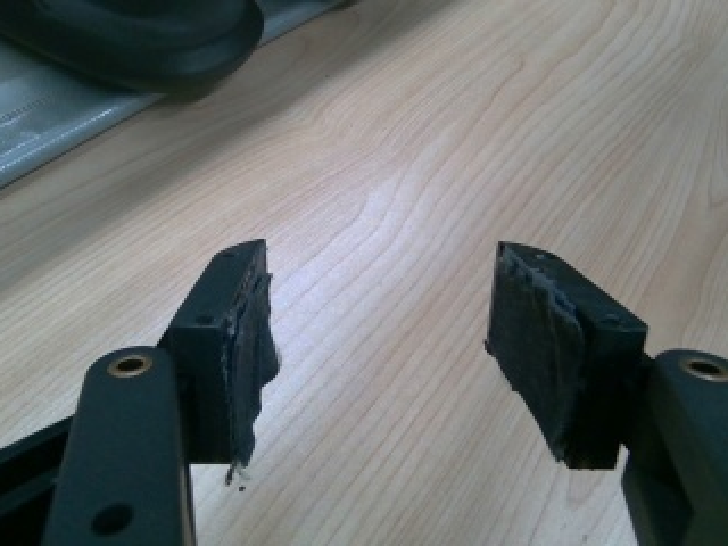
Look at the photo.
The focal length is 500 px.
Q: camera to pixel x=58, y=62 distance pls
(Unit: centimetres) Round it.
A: Roughly 21 cm from the viewpoint.
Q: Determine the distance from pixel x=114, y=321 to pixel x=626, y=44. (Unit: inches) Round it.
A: Best guess: 14 in.
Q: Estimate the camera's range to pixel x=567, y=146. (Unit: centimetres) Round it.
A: Close to 27 cm.
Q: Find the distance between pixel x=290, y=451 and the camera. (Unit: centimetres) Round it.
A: 16 cm.
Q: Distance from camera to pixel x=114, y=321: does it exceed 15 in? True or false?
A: false
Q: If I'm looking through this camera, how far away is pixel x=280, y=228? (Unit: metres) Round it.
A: 0.20 m from the camera.
